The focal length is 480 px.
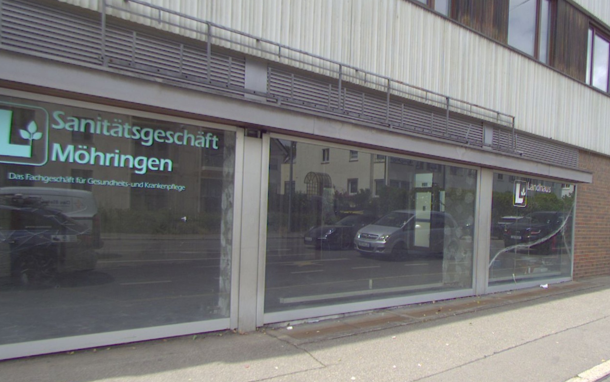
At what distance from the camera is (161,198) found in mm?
10661

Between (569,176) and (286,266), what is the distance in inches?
256

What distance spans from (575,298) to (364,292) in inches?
170

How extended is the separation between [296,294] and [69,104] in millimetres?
3849

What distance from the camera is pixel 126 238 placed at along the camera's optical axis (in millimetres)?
9970

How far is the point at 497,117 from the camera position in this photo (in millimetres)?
8626

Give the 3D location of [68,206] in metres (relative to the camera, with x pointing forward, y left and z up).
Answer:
(9.06, 4.31, -0.28)

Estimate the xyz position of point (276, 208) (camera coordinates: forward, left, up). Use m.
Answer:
(15.00, 0.88, -0.54)

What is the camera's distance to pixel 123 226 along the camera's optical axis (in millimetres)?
9931

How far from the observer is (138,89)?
465cm

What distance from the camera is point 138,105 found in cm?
496

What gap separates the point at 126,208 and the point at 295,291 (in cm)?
440

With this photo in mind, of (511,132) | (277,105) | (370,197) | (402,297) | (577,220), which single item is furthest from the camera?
(370,197)

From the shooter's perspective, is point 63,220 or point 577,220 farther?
point 577,220

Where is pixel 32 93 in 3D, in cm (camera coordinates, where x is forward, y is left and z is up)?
(446, 240, 82)

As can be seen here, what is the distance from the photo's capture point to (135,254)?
10.2 meters

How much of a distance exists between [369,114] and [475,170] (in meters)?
3.12

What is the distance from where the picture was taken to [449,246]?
903 centimetres

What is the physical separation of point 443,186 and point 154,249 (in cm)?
622

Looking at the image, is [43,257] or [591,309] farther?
[43,257]

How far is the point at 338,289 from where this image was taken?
776 cm

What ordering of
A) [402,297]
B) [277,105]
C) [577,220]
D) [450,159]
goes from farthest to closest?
1. [577,220]
2. [450,159]
3. [402,297]
4. [277,105]

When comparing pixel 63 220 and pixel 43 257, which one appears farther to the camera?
pixel 43 257
